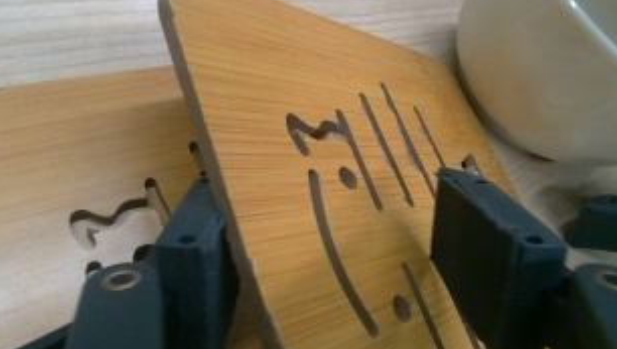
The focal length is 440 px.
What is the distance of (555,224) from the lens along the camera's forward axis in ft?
0.615

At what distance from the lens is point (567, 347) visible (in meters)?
0.066

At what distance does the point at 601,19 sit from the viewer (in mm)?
134

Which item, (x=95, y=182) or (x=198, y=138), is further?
(x=95, y=182)

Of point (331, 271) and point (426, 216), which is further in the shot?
point (426, 216)

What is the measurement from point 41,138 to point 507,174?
0.555ft

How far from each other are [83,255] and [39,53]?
0.217 ft

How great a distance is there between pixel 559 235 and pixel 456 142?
6.4cm

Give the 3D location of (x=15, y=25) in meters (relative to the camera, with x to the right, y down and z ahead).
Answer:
(-0.087, -0.044, 0.126)

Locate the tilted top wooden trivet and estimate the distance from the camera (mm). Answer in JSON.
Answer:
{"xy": [319, 186], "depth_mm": 91}

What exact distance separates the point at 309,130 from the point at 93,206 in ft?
0.187

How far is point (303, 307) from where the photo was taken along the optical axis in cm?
7.4

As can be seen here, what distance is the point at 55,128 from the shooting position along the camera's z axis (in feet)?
0.365

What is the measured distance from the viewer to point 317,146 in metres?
0.097

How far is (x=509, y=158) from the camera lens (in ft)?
0.639

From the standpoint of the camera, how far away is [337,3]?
195 mm

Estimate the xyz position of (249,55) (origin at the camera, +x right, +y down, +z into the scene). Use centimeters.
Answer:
(-1.3, -2.5, 9.3)

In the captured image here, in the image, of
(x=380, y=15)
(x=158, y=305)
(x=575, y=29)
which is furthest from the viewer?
(x=380, y=15)
